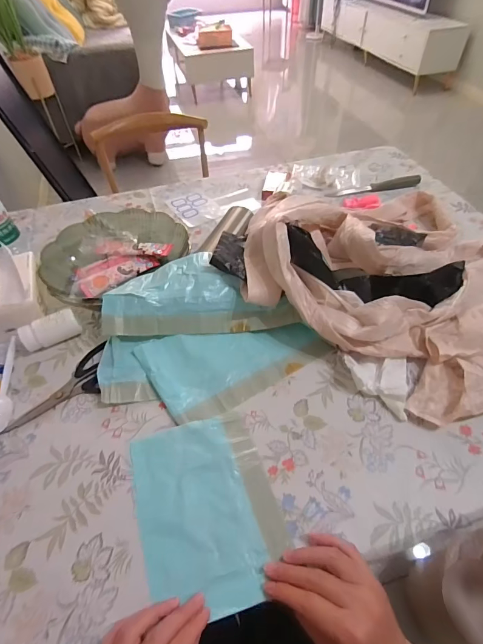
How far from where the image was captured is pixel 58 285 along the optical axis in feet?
1.99

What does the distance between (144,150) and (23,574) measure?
2.66 meters

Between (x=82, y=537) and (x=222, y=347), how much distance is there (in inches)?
10.94

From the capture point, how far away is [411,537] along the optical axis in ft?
1.11

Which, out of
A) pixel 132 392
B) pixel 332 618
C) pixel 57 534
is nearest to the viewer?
pixel 332 618

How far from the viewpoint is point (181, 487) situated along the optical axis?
1.233 ft

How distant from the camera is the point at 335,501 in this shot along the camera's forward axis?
0.36m

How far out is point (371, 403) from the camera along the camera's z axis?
0.44 m

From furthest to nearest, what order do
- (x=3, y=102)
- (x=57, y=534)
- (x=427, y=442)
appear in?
1. (x=3, y=102)
2. (x=427, y=442)
3. (x=57, y=534)

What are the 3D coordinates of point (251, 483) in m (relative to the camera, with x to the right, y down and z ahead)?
(0.011, 0.184, 0.379)

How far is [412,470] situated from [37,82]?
273.0cm

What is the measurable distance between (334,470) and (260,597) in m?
0.15

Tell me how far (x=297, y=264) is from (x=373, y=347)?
15.4 cm

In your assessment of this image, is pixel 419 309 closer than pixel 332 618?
No

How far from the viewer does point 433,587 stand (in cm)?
79.1

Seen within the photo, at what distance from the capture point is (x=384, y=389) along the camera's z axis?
1.423 feet

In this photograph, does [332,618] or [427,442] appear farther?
[427,442]

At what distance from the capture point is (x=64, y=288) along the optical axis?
2.011ft

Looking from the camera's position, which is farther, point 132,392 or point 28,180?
point 28,180

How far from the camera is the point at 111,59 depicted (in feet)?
7.41

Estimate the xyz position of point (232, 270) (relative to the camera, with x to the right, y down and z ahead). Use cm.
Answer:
(-1.2, -7.3, 50.2)

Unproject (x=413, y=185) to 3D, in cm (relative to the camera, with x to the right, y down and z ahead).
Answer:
(38.2, -30.1, 77.7)

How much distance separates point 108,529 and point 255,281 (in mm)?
351
